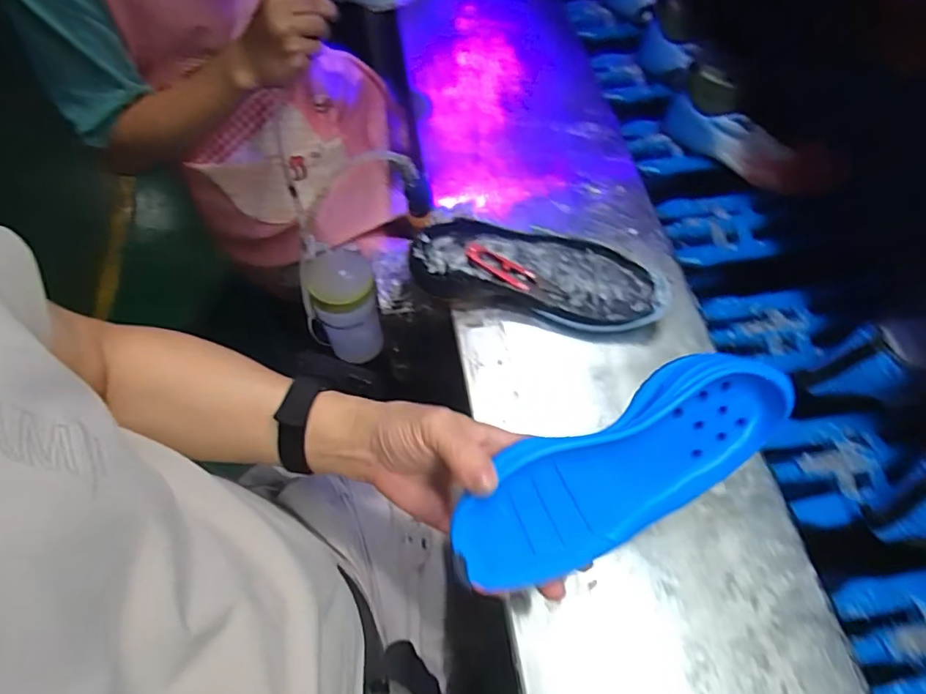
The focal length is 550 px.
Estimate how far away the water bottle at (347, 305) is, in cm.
65.2
